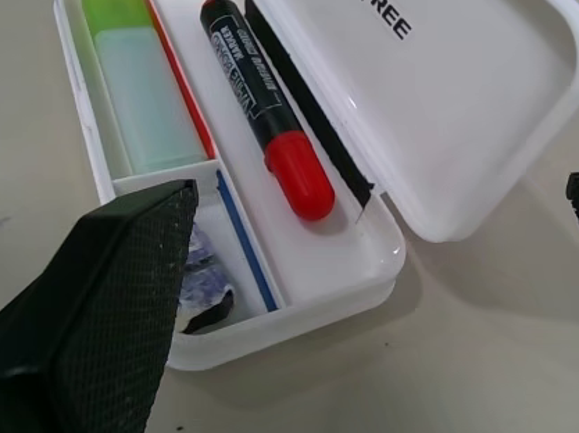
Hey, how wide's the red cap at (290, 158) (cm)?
About 1.6 cm.
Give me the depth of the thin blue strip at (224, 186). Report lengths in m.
About 0.204 m.
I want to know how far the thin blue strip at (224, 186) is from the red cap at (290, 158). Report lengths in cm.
About 2.7 cm.
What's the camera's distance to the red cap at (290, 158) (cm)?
About 20.5 cm.
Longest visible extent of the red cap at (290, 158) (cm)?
About 3.6 cm.
